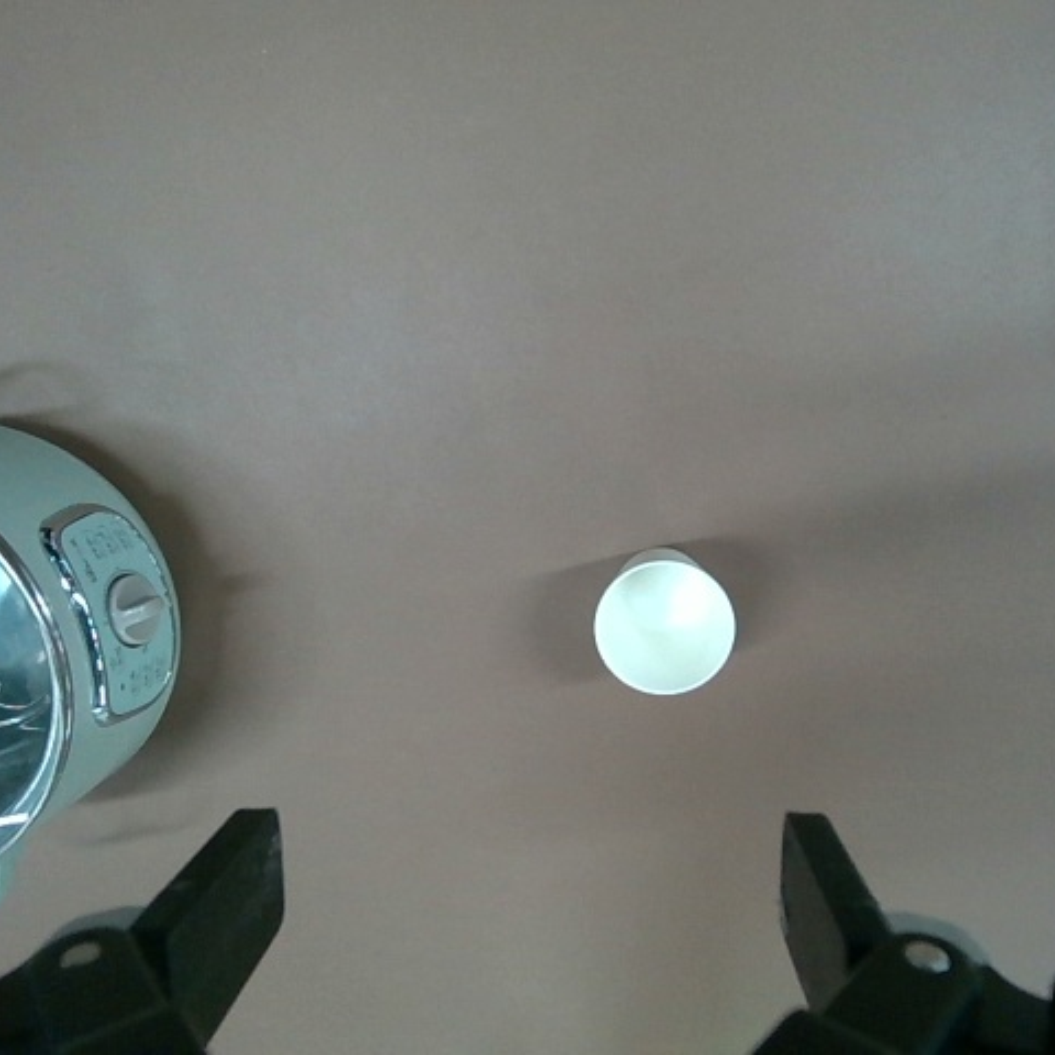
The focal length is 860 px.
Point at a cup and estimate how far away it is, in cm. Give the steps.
Location: (662, 625)
Edge pixels: (615, 578), (713, 676)
Apparent span = √((713 − 615)² + (676 − 578)²) = 139 px
Physical span ≈ 8.0 cm
Distance from the camera = focal length × physical span / apparent span = 860 × 8.0 / 139 = 49.5 cm
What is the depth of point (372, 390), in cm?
53.1
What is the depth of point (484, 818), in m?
0.586
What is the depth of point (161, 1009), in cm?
9.3
